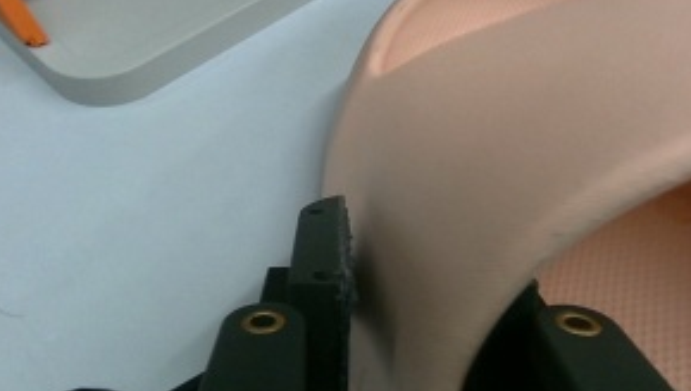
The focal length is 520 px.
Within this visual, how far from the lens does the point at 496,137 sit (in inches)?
2.99

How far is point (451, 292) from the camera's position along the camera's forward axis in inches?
2.76

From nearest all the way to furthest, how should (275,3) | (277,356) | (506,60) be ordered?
(277,356) → (506,60) → (275,3)

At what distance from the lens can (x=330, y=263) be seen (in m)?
0.079

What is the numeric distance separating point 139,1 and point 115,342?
0.418 ft

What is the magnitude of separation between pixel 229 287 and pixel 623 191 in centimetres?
10.0

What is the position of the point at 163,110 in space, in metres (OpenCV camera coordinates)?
(-0.060, -0.028, 0.170)

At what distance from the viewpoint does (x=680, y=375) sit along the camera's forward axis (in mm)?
114

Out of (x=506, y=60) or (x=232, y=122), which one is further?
(x=232, y=122)

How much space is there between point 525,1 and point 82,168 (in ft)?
0.462

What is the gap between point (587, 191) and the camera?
62mm

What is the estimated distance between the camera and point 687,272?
0.134 meters

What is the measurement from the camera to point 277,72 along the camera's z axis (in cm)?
18.3

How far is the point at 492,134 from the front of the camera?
0.077 metres

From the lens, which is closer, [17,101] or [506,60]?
[506,60]

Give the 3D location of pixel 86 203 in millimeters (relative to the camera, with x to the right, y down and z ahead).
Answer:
(-74, 2, 148)

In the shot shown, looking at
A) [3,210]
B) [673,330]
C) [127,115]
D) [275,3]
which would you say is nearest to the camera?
[673,330]

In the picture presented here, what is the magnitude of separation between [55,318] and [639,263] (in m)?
0.152

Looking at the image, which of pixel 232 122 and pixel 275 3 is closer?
pixel 232 122

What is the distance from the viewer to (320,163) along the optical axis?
159mm

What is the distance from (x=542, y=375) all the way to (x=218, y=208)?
0.344 ft

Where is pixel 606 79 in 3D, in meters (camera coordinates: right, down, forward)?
(0.036, -0.016, 0.071)
